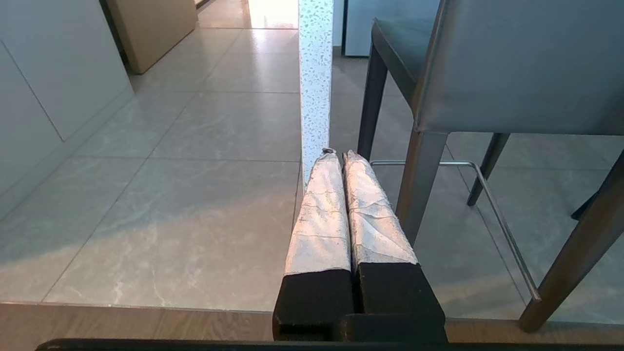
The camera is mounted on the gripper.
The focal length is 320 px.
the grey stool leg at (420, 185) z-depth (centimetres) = 47.7
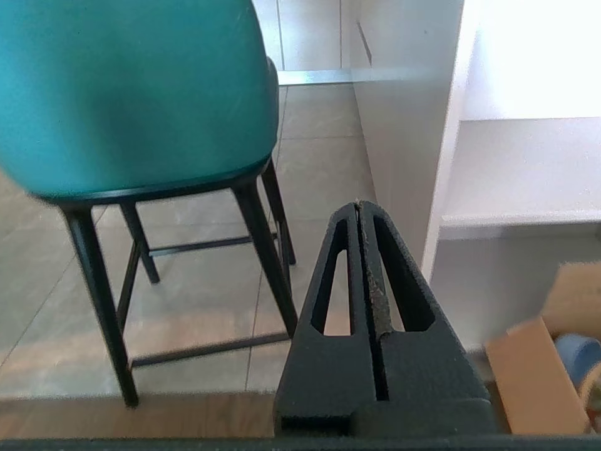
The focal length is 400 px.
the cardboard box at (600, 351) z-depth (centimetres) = 71.4
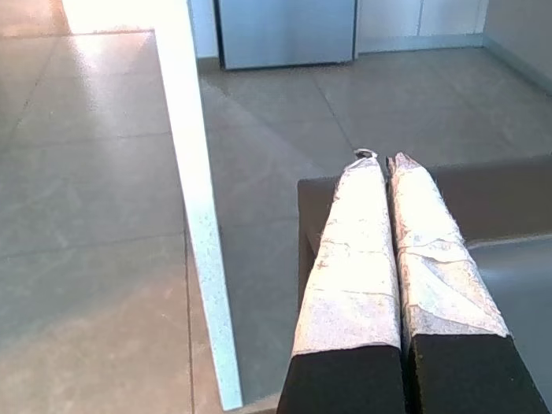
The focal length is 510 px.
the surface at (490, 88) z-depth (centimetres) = 228.5
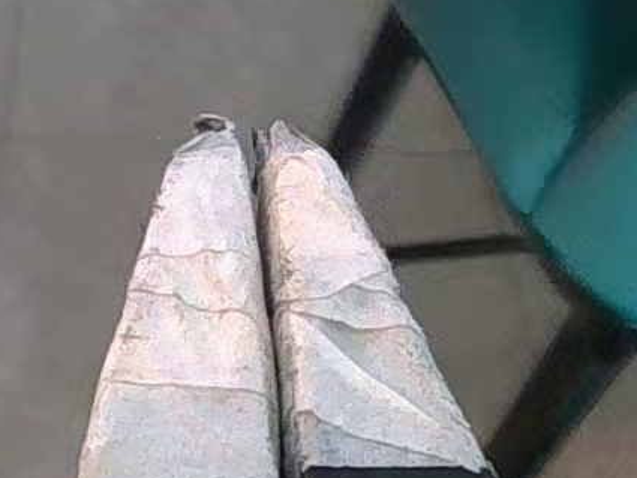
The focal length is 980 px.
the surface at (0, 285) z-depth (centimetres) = 105.3
